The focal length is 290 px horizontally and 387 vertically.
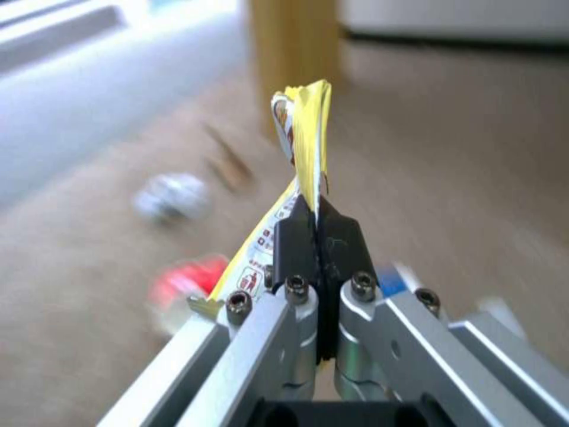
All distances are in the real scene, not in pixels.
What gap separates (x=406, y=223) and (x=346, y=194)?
0.497ft

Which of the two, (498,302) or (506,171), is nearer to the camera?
(498,302)

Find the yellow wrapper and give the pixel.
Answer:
[308, 130]

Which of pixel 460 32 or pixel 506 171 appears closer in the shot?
pixel 506 171

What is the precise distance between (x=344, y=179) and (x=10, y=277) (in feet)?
2.873

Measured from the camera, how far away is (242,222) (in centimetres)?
69.0

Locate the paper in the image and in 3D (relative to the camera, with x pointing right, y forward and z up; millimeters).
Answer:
[172,196], at (-290, 738, 31)

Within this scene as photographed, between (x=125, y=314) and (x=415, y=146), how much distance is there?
0.756 metres

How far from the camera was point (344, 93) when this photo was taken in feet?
3.423

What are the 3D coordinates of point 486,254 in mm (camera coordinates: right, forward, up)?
(360, 500, -55)

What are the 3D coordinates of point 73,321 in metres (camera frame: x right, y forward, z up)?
(-0.439, 0.585, -0.170)

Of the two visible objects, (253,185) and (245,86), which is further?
(245,86)

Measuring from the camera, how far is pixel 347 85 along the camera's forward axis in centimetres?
108.6

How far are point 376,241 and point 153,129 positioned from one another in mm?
996

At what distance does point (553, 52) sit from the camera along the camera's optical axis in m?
0.875

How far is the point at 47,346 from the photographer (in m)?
0.550

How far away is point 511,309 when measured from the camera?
1.409 feet

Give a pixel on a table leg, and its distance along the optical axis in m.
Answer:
(293,54), 0.744 m

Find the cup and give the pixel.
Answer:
(184, 281)

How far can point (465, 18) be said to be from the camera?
0.941m

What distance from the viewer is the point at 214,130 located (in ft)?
3.461
